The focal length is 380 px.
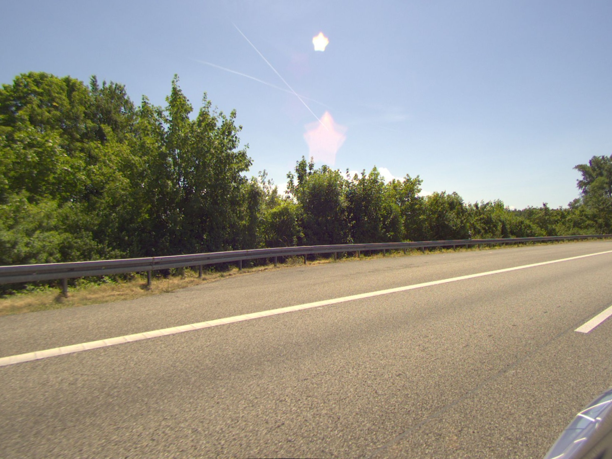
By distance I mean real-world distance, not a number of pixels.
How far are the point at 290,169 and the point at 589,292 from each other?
56.4ft

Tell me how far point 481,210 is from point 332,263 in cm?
2842

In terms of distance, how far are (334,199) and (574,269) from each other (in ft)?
38.1

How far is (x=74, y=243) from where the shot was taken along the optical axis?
10.4 m

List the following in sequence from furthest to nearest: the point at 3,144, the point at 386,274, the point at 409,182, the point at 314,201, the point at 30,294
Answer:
the point at 409,182 > the point at 314,201 > the point at 3,144 > the point at 386,274 > the point at 30,294

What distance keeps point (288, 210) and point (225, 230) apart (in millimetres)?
4801

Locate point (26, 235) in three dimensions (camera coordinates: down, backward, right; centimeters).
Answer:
(13, -912, -699)

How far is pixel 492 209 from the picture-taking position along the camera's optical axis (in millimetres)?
38400

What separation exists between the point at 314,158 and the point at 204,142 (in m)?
11.2

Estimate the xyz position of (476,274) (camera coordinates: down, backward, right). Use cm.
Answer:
(132, -1188, 518)

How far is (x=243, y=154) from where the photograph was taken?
14.6m

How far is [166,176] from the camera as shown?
14.2 meters

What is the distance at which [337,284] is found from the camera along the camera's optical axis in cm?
968

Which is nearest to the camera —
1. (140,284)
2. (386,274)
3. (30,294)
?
(30,294)

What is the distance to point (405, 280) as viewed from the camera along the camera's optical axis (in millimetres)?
10542

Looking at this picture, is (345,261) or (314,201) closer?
(345,261)

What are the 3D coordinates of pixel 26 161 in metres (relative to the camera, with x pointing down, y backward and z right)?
(-2.19, -12.20, -9.38)

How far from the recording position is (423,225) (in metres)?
31.5

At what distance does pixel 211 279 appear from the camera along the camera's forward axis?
34.7 feet

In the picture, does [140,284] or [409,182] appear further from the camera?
[409,182]

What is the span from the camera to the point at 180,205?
13.7 meters

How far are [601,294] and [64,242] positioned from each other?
13418 mm

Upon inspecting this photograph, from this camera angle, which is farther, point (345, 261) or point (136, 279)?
point (345, 261)
